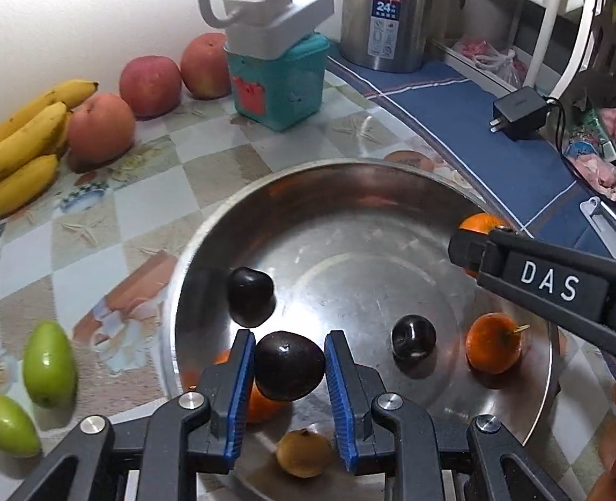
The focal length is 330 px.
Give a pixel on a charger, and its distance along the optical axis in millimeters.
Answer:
[519, 112], 299 millimeters

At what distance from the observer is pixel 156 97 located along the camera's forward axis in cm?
29.6

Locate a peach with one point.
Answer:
(100, 131)

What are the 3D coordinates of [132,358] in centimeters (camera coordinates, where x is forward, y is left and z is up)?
(17.4, 10.7, -6.7)

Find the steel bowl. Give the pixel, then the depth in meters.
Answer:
(334, 179), 0.229 meters

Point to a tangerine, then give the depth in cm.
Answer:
[493,342], 15.9 cm

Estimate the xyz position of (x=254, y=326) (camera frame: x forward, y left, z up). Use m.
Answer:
(0.192, 0.031, -0.046)

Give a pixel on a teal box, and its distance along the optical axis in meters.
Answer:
(277, 86), 0.258 meters

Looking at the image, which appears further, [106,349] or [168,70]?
[168,70]

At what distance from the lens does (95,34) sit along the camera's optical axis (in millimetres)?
272

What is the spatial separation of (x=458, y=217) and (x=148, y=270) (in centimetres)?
22.2

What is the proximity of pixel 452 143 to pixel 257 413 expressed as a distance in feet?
0.995

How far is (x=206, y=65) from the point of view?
302mm

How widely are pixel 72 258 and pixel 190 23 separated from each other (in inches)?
12.69

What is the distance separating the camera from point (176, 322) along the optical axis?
0.158m

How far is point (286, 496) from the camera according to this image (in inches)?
4.68

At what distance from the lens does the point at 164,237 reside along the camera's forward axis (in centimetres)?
22.4

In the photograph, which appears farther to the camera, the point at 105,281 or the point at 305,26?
the point at 305,26

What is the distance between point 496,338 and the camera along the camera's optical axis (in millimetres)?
159

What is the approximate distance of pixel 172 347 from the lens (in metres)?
0.149

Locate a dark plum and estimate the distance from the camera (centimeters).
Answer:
(289, 373), 10.7 centimeters

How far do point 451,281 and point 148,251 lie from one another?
21.5 centimetres

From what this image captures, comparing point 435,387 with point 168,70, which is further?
point 168,70
